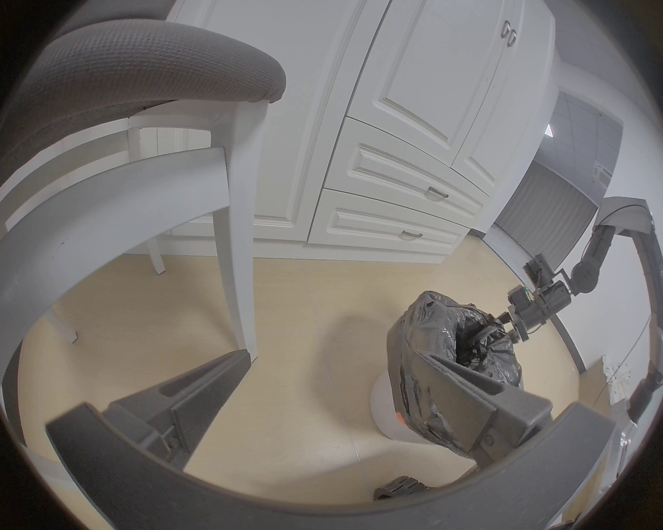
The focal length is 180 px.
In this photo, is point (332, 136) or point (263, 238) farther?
point (263, 238)

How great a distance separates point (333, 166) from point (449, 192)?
451mm

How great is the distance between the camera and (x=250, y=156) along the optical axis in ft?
0.327

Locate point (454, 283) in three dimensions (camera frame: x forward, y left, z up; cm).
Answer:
(83.2, -64.7, -9.3)

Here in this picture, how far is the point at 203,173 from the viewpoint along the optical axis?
0.080 m

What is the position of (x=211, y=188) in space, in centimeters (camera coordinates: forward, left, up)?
(9.0, 7.2, 4.6)

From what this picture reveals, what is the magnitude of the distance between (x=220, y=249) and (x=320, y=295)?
1.329 feet

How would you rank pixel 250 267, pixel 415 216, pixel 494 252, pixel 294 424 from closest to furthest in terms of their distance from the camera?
pixel 250 267
pixel 294 424
pixel 415 216
pixel 494 252

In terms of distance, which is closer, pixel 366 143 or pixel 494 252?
pixel 366 143

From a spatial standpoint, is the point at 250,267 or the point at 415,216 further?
the point at 415,216

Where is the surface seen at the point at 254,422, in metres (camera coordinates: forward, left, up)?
(0.248, 0.143, -0.291)

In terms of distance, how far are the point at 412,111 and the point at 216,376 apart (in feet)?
1.881

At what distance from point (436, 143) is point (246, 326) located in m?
0.637

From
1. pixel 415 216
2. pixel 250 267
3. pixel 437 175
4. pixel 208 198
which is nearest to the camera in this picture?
pixel 208 198

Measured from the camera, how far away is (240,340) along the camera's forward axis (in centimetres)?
25.8

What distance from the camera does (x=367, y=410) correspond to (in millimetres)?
322

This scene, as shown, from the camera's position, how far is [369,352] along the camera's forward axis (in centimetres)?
43.5

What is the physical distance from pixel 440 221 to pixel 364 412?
27.82 inches

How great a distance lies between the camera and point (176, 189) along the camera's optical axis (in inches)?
2.67

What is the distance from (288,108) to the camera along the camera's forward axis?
0.938 feet

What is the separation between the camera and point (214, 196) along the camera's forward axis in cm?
9.5

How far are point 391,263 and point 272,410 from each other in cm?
68.6

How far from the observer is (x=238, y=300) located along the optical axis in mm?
181
